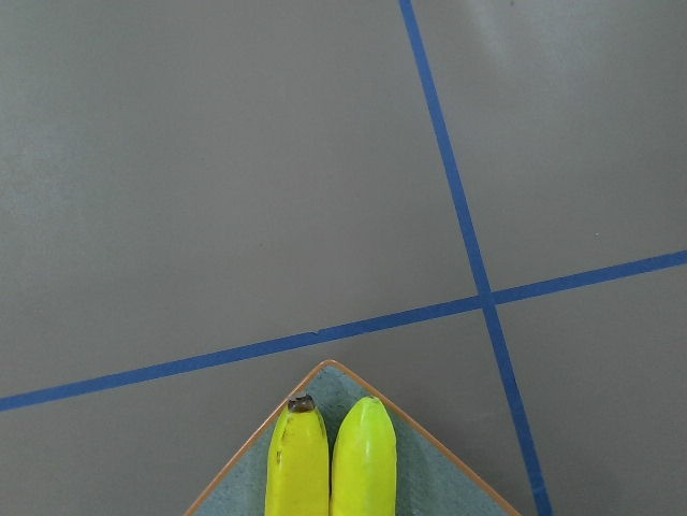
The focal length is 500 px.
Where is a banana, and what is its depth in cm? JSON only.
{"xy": [363, 462], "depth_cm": 29.3}
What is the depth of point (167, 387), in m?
0.390
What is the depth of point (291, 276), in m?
0.402
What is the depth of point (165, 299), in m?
0.405
